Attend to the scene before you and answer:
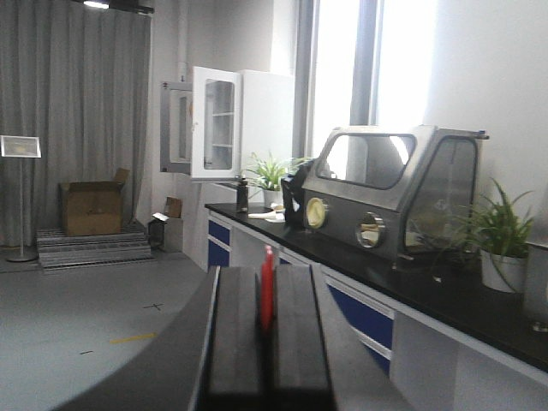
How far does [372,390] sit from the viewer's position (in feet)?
0.240

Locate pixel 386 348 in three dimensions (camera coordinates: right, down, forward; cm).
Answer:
(40.1, 52.9, 139.4)

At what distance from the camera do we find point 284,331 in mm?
89

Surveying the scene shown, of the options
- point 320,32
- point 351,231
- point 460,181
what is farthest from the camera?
point 320,32

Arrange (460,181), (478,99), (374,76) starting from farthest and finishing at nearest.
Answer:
(374,76) > (478,99) > (460,181)

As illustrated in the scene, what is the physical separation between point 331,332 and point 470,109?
7.049 feet

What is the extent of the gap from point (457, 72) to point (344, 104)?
1.184 m

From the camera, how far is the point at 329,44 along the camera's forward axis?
336.9 centimetres

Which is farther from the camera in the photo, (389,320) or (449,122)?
(449,122)

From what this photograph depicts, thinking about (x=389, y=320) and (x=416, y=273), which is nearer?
(x=389, y=320)

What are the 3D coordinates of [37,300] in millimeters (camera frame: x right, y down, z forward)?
(-1544, 778, 2900)

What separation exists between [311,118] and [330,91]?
1.046 ft

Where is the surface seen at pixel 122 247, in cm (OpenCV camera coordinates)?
(-131.4, 56.5, 392.0)

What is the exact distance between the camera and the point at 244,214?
8.406 ft

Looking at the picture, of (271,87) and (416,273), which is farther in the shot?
(271,87)

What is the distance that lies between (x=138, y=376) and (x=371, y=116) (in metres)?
2.948

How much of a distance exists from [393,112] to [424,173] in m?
1.292

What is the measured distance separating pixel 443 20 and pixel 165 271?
273.0cm

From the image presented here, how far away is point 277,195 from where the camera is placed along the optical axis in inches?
109.41

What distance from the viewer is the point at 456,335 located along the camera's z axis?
45.50 inches

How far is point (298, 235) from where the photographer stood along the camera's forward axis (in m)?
2.036

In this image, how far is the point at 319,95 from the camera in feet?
11.403

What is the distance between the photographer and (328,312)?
0.320 feet
